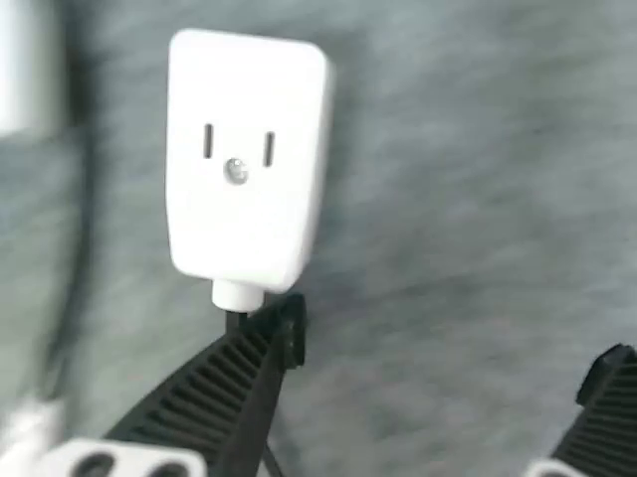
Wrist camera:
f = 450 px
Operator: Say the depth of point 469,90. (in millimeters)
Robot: 113 mm.
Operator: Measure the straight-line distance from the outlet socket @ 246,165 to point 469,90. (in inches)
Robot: 2.4 in.
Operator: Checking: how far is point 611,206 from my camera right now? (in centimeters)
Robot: 12.4 cm.
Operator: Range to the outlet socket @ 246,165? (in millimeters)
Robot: 89 mm.
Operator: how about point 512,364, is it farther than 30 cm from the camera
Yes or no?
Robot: No.
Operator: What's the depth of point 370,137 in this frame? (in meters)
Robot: 0.111 m.
